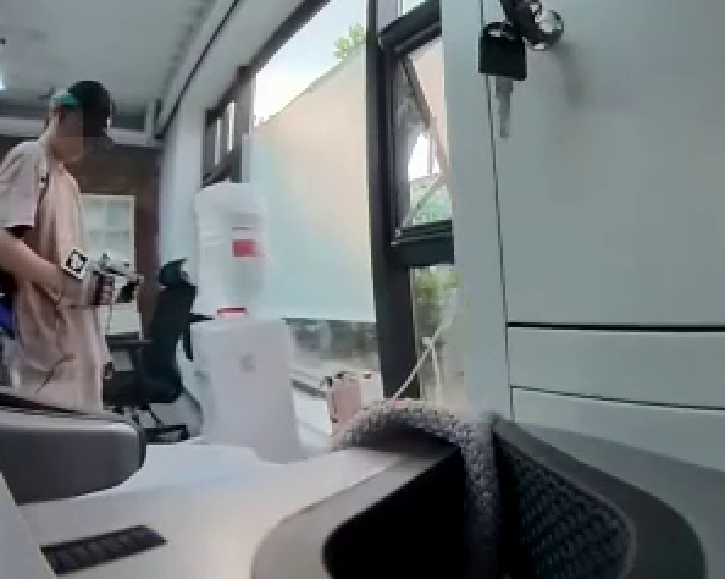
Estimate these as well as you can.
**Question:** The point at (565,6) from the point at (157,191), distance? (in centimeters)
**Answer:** Straight line: 431.3 centimeters.

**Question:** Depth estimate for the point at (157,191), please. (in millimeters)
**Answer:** Approximately 3746 millimeters.

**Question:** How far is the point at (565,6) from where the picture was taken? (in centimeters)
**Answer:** Maybe 11.9 centimeters.

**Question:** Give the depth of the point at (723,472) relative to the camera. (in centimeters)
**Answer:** Maybe 8.8 centimeters.

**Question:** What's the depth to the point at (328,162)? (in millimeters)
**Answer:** 1765 millimeters, roughly.

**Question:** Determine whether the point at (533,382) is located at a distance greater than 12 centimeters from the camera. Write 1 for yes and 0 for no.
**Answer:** 1

